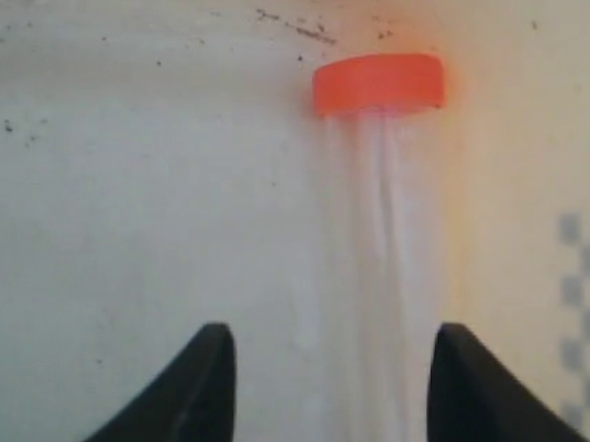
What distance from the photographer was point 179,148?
0.583 ft

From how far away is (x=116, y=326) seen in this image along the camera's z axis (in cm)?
17.3

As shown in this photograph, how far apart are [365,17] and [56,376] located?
11.7 centimetres

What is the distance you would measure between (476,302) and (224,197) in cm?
7.0

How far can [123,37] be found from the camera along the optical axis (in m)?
0.175

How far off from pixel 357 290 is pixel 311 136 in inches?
1.70

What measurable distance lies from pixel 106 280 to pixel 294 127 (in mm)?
61

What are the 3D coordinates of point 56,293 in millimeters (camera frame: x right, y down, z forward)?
(-57, 17, 171)

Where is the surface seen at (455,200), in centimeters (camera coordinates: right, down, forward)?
(4.2, -0.5, 18.0)

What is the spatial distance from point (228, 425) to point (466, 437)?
0.117 feet

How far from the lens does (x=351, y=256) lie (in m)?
0.186

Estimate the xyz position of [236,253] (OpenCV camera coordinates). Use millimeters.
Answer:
(-15, 8, 180)

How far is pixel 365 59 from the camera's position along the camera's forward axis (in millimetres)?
173

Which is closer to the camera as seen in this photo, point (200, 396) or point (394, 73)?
point (200, 396)

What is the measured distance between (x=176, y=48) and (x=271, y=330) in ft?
0.252

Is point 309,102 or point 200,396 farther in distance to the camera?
point 309,102

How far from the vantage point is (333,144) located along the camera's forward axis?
0.609ft

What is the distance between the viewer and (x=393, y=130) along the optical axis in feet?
0.609

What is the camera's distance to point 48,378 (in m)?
0.169

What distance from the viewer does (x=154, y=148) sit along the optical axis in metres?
0.176

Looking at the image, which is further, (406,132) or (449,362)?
(406,132)
